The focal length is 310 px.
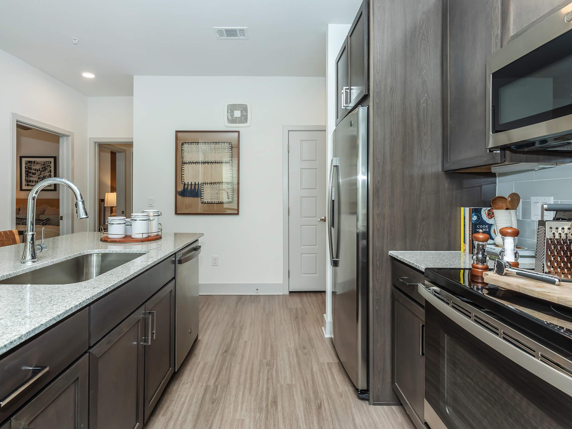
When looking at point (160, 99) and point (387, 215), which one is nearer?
point (387, 215)

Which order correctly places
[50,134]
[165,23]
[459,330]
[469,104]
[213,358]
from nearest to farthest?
1. [459,330]
2. [469,104]
3. [213,358]
4. [165,23]
5. [50,134]

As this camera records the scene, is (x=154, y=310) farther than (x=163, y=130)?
No

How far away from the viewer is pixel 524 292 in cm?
98

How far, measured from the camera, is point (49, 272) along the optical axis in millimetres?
1465

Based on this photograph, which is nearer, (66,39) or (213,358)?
(213,358)

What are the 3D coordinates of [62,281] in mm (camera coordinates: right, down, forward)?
(-1127, 340, 1551)

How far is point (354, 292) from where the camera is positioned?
1.85 meters

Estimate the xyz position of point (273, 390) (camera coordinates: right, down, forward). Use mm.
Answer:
(-78, 1108, 1942)

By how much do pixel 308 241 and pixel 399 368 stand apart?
2.41m

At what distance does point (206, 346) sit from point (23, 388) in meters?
1.92

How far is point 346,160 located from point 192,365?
1.80m

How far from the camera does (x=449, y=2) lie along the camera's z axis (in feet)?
5.61

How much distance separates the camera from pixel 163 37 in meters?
2.97

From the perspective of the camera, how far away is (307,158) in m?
3.96

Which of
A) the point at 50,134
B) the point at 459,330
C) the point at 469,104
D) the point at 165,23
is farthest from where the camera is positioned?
the point at 50,134

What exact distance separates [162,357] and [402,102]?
1.98 meters

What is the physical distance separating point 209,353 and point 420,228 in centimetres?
180

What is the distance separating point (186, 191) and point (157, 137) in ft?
2.54

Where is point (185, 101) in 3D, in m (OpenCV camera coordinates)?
(-1.27, -1.43, 3.91)

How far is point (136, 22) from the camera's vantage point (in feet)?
8.95

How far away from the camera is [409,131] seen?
1772 mm

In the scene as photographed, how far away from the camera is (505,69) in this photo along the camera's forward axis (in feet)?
4.13
